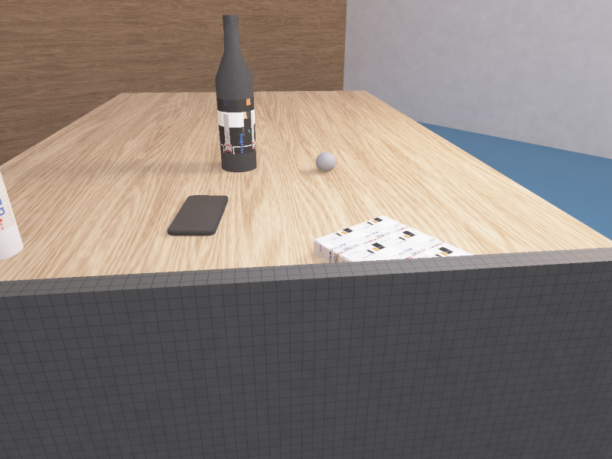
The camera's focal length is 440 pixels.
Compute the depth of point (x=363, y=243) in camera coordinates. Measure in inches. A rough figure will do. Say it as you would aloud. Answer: twenty-three inches
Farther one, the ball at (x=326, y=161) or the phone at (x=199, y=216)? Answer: the ball
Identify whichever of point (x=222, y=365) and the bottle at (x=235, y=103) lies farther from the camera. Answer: the bottle at (x=235, y=103)
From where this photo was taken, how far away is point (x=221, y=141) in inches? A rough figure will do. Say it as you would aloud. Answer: thirty-six inches
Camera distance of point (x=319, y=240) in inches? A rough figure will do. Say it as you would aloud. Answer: twenty-four inches
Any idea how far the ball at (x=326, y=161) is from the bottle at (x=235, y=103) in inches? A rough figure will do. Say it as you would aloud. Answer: nine inches
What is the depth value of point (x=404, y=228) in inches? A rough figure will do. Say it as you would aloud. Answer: twenty-five inches
